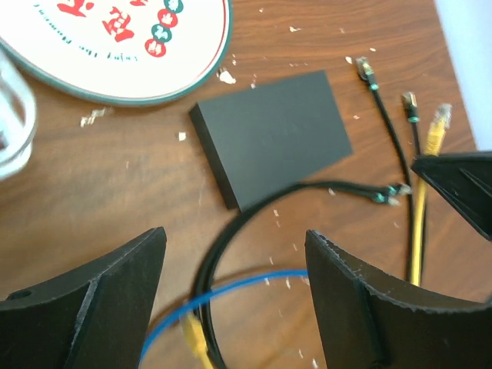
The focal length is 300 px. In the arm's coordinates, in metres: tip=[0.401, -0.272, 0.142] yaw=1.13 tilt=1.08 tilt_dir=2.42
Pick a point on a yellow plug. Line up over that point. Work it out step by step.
Yellow plug: pixel (190, 323)
Spot straight below the gripper: (173, 236)
Error right in the image ≈ 0.017 m
Error up in the image ≈ -0.072 m
Image right, in the arm's axes = (cos(yaw), sin(yaw)) = (cos(1.13), sin(1.13)) = (0.427, 0.904)
Image up, in the arm's axes = (-sin(yaw), cos(yaw)) = (-0.904, 0.427)
Move = error right × image right + error up × image up = 0.017 × (0.427, 0.904) + (-0.072) × (-0.904, 0.427) = (0.072, -0.015) m
Target = tip + move = (0.401, -0.272) + (0.072, -0.015) = (0.473, -0.287) m
Distance to move = √(0.072² + (-0.015)²) = 0.074 m
Lined up to begin with (within 0.02 m)? 0.074 ≥ 0.02, so no
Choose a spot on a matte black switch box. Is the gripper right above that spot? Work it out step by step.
Matte black switch box: pixel (267, 136)
Spot straight below the gripper: (173, 236)
Error right in the image ≈ 0.077 m
Error up in the image ≈ 0.094 m
Image right, in the arm's axes = (cos(yaw), sin(yaw)) = (cos(1.13), sin(1.13)) = (0.427, 0.904)
Image up, in the arm's axes = (-sin(yaw), cos(yaw)) = (-0.904, 0.427)
Move = error right × image right + error up × image up = 0.077 × (0.427, 0.904) + 0.094 × (-0.904, 0.427) = (-0.052, 0.110) m
Target = tip + move = (0.401, -0.272) + (-0.052, 0.110) = (0.349, -0.162) m
Distance to move = √((-0.052)² + 0.110²) = 0.122 m
Lined up (within 0.02 m)? 0.122 ≥ 0.02, so no
